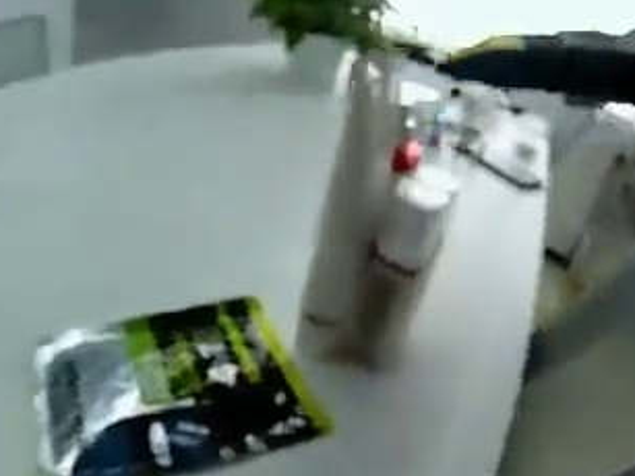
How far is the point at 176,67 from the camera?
1060mm

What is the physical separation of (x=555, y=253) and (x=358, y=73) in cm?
219.3

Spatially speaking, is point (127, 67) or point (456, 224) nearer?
point (456, 224)

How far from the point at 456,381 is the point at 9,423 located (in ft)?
0.930

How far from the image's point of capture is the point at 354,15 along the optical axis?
3.085ft

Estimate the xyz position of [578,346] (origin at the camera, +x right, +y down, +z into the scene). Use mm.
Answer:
(218, 77, 309)

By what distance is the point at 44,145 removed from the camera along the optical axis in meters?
0.511

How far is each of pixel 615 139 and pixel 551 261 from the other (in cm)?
73.3

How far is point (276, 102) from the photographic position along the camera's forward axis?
82.0cm

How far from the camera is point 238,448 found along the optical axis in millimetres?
205

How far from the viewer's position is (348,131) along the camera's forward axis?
193mm

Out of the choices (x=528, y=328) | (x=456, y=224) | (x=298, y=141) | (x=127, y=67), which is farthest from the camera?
(x=127, y=67)

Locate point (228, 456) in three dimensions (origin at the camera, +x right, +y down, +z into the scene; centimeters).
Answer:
(-4.4, 11.0, 20.0)

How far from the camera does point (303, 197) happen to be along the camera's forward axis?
468mm

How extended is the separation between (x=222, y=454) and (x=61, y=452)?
0.087 meters

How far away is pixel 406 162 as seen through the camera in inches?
9.87

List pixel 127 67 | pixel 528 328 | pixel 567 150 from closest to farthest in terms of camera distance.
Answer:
1. pixel 528 328
2. pixel 127 67
3. pixel 567 150

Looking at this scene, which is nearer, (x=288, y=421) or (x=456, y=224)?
(x=288, y=421)

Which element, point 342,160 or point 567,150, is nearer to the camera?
point 342,160

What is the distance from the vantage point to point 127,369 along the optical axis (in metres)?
0.232

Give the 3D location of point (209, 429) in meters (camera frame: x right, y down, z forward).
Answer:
(-0.056, 0.100, 0.211)

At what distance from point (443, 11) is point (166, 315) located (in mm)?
2197

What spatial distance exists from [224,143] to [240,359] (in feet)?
1.257
